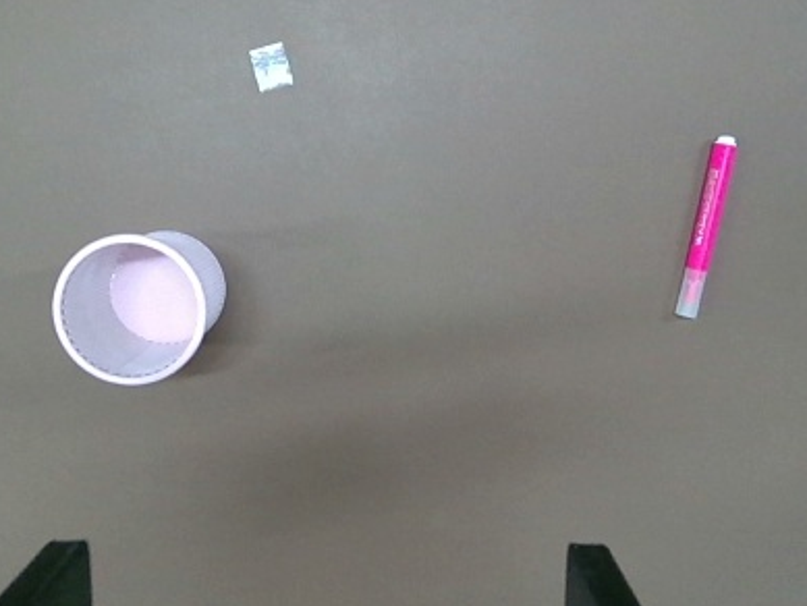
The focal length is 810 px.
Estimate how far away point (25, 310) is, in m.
0.563
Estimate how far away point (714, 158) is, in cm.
56.6
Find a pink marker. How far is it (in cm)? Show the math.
Position in the image: (714, 196)
Edges: (686, 315), (727, 135)
Size in the image = sqrt((727 - 686)^2 + (315 - 135)^2) = 185 px
Actual size ≈ 13.1 cm
Distance = focal length * actual size / size in the image = 810 * 13.1 / 185 = 57.4 cm
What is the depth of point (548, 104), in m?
0.561
